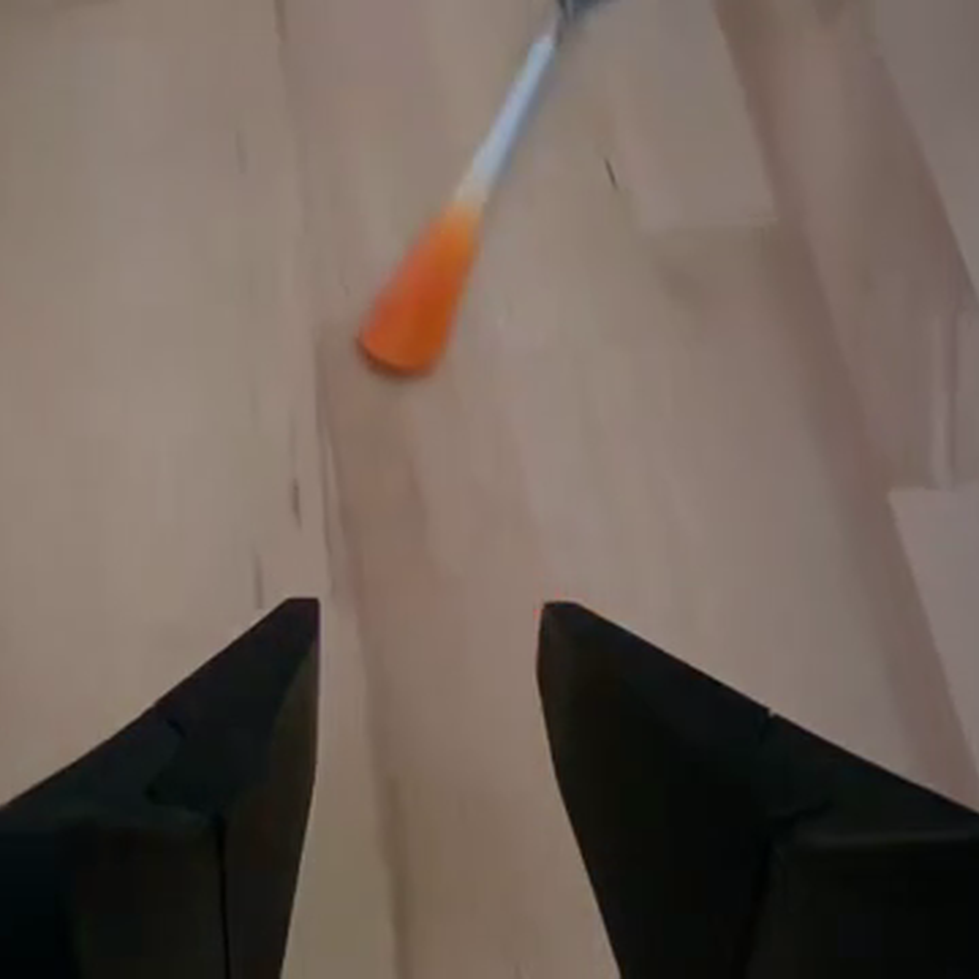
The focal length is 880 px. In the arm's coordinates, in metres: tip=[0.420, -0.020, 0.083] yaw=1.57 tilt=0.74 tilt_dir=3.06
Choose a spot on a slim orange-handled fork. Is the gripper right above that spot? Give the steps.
Slim orange-handled fork: pixel (403, 338)
Going straight down, the gripper lands at: (385, 738)
Gap right in the image ≈ 0.005 m
Gap up in the image ≈ 0.095 m
Image right, in the arm's axes = (cos(yaw), sin(yaw)) = (cos(1.57), sin(1.57)) = (0.001, 1.000)
Image up, in the arm's axes = (-sin(yaw), cos(yaw)) = (-1.000, 0.001)
Move = gap right × image right + gap up × image up = 0.005 × (0.001, 1.000) + 0.095 × (-1.000, 0.001) = (-0.095, 0.005) m
New position = tip + move = (0.420, -0.020) + (-0.095, 0.005) = (0.325, -0.015) m
Distance to move = √((-0.095)² + 0.005²) = 0.095 m
Lined up (within 0.02 m)? 0.095 ≥ 0.02, so no
